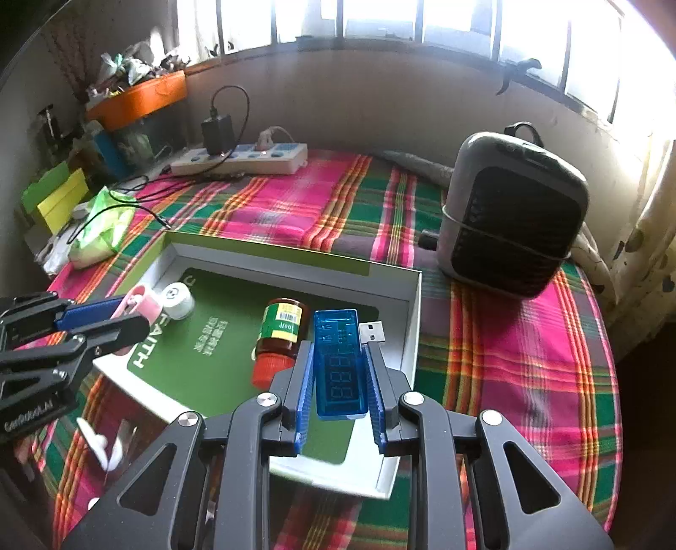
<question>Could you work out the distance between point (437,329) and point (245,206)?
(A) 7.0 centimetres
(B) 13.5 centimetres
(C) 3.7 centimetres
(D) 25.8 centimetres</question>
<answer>D</answer>
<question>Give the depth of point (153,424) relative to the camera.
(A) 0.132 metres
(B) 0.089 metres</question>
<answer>A</answer>
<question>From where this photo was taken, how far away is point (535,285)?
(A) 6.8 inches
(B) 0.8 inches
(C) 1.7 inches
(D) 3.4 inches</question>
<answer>A</answer>
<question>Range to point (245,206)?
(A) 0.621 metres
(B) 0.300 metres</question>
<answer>B</answer>
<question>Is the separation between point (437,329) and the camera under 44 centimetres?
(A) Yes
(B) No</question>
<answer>A</answer>
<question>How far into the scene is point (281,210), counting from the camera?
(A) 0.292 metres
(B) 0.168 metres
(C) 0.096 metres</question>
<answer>A</answer>
